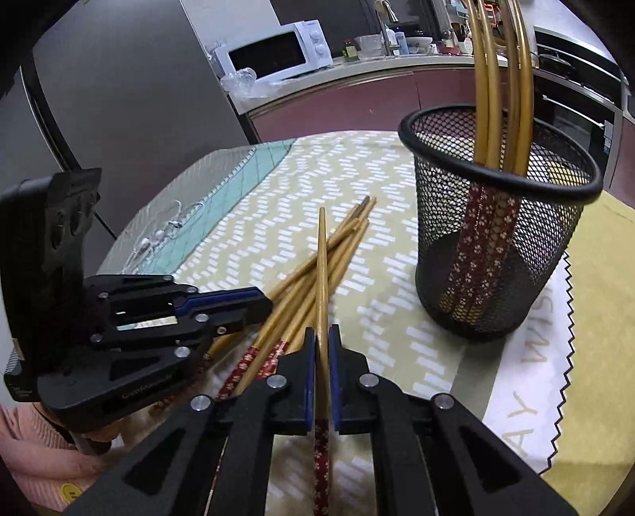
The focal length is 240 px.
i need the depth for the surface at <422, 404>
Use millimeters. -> 69mm
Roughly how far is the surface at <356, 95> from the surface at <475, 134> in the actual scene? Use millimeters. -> 851mm
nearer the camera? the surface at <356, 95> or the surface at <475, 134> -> The surface at <475, 134>
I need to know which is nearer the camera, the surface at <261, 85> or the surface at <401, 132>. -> The surface at <401, 132>
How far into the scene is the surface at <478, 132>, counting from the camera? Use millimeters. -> 85mm
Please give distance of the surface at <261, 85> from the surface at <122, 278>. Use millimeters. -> 704mm
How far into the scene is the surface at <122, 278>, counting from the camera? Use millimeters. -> 131mm
